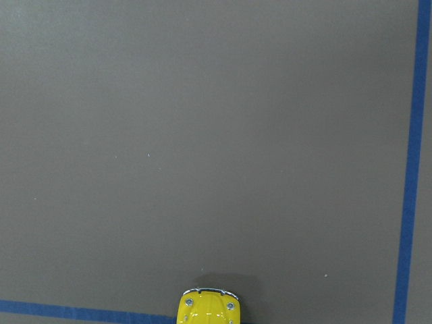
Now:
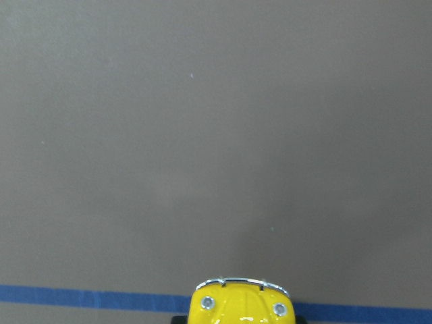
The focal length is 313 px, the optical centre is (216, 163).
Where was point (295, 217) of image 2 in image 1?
[219, 261]
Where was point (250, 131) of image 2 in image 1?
[189, 198]
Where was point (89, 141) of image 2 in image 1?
[70, 199]
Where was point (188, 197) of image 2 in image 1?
[142, 244]
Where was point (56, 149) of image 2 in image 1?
[45, 203]
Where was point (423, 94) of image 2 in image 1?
[317, 177]
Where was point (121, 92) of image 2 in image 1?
[95, 163]
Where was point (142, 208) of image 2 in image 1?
[108, 250]
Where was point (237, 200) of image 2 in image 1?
[177, 248]
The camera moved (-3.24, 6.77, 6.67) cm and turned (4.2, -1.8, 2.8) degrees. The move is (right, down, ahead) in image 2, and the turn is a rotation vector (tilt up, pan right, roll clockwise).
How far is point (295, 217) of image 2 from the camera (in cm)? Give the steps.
Same point in image 1: (219, 261)
Lens distortion: small
With the camera's turn undone = (219, 261) rotated by (-4.2, 1.8, -2.8) degrees = (235, 286)
Shift in y = 286 - 217 = 69 px
Pixels from centre = 286 - 163 = 123 px
Depth = (focal length * move down - pixels from centre * move ahead) / shift = (313 * 6.77 - 123 * 6.67) / 69 = (2119.01 - 820.41) / 69 = 1298.6 / 69 = 18.8 cm
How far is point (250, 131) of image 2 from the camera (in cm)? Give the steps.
Same point in image 1: (189, 198)
Lens distortion: small
With the camera's turn undone = (189, 198) rotated by (-4.2, 1.8, -2.8) degrees = (201, 222)
Shift in y = 222 - 131 = 91 px
Pixels from centre = 222 - 163 = 59 px
Depth = (focal length * move down - pixels from centre * move ahead) / shift = (313 * 6.77 - 59 * 6.67) / 91 = (2119.01 - 393.53) / 91 = 1725.48 / 91 = 19.0 cm
